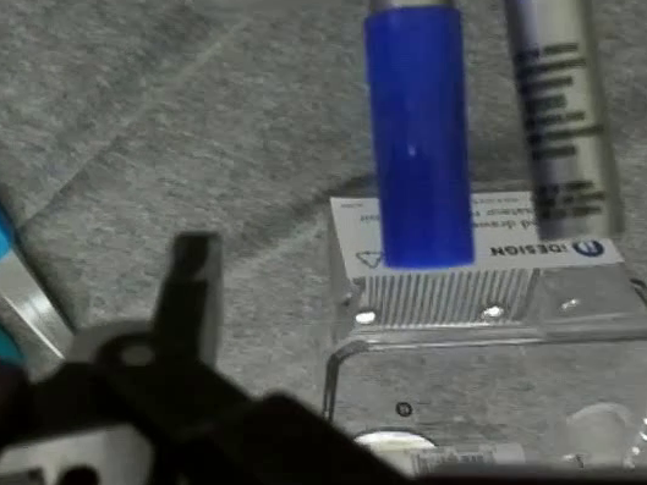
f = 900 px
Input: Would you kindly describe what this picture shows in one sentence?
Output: A dark gripper is seen close up over a grey fabric-like surface, with a blue-capped marker near a clear plastic container with a label.
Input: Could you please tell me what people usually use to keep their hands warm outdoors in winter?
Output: Gloves or mittens
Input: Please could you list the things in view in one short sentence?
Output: I can see a blue-capped marker, a pale cylinder with dark print, a clear plastic container with a label, part of a blue and metallic object, and a dark gripper.
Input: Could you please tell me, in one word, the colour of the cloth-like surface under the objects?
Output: Grey
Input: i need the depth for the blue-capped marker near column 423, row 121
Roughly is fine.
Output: 16 centimeters
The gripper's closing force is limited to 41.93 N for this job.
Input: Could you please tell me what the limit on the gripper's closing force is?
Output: The closing force is limited to 41.93 N.
